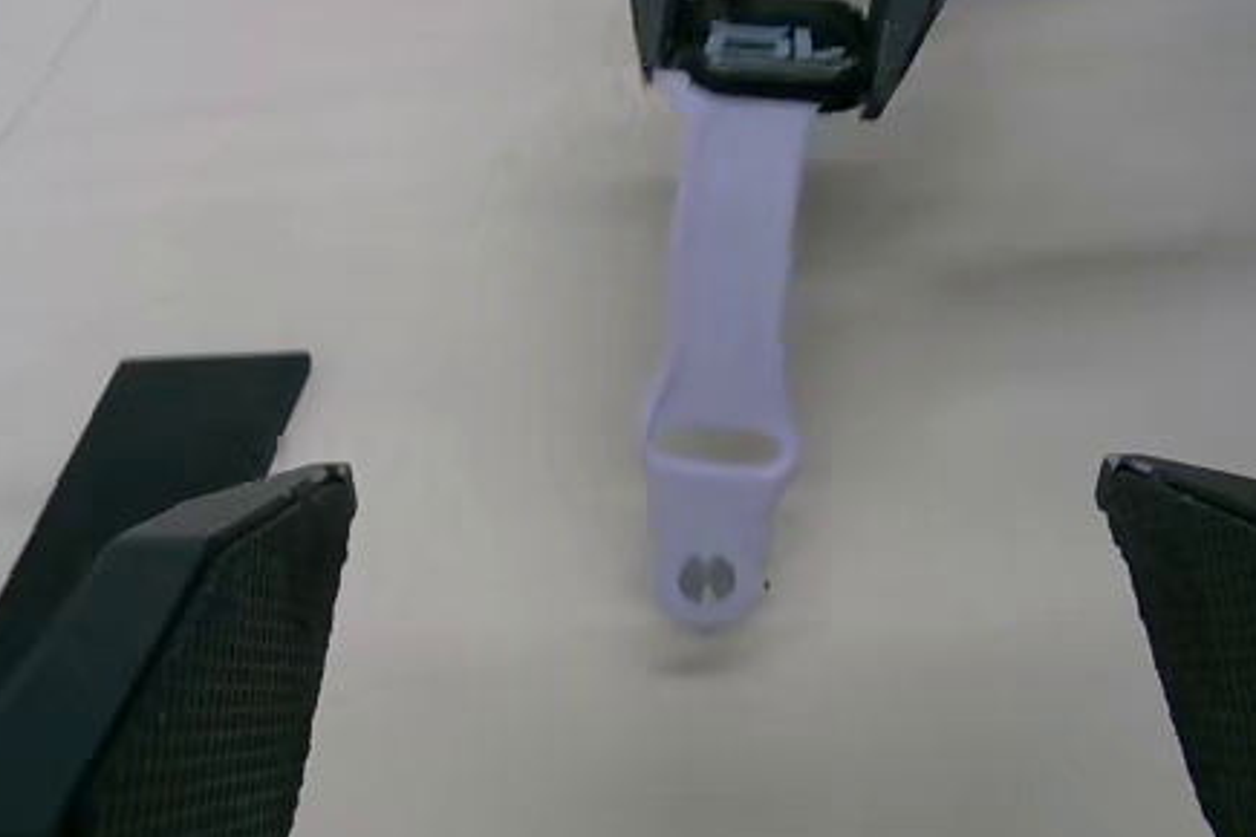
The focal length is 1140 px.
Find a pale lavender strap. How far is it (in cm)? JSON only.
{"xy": [734, 396], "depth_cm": 19.9}
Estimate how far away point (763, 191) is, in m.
0.196
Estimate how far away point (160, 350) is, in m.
0.312
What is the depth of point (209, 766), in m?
0.070
